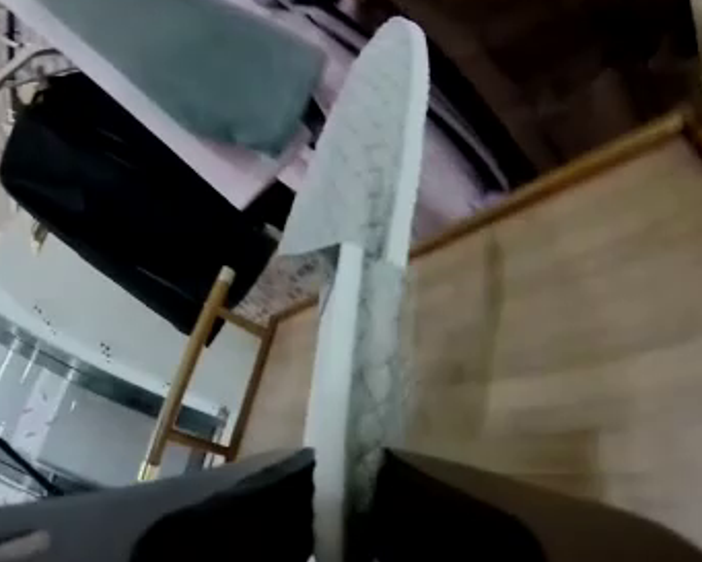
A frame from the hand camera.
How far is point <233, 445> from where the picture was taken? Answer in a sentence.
From the viewpoint of this photo, point <233, 445> is 0.454 m away.
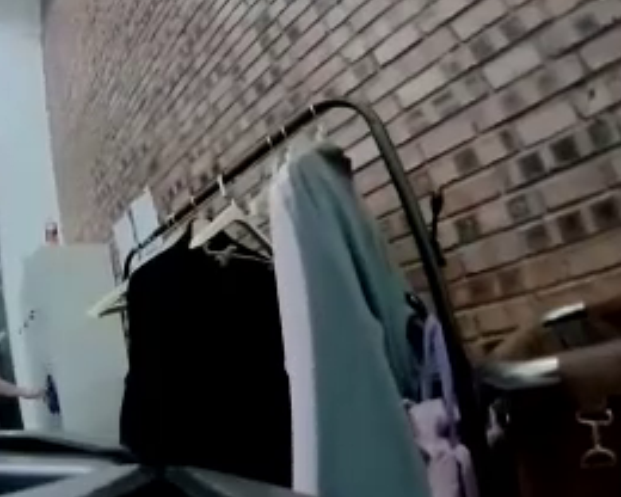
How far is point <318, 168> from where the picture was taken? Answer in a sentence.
From the viewpoint of this photo, point <318, 168> is 0.538 m away.
